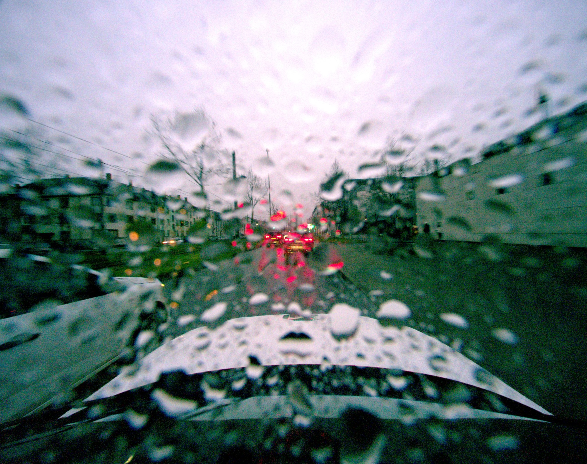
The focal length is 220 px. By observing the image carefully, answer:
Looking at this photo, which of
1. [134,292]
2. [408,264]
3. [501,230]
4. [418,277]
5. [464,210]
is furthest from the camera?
[464,210]

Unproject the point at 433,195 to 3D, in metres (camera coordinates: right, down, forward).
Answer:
(12.57, -3.25, 20.36)

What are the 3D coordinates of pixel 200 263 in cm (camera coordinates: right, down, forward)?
(-449, 149, 1016)

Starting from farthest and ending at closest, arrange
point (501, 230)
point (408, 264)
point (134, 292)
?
point (501, 230)
point (408, 264)
point (134, 292)

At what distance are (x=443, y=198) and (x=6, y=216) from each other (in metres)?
72.5

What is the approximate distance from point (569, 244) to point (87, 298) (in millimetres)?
16592

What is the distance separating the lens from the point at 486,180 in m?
14.5

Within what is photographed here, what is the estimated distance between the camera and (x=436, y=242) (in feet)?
59.1

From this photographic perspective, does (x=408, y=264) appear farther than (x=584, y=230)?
No

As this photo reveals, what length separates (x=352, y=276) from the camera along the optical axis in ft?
23.4

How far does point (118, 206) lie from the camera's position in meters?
45.6

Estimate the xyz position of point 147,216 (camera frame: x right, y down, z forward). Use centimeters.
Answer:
(-3708, -337, 5414)

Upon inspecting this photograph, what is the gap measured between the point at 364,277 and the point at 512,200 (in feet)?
40.7

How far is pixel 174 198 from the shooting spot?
92.0 feet

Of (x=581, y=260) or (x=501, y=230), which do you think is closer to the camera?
(x=581, y=260)

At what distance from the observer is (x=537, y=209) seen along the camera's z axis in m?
11.5

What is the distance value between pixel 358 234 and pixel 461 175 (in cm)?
4408

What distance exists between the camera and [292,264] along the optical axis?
41.7ft

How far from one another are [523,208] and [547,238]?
1983 mm

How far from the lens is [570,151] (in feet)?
32.7

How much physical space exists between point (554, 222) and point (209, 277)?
16.0m

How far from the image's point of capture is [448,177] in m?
18.2

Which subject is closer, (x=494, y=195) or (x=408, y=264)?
(x=408, y=264)
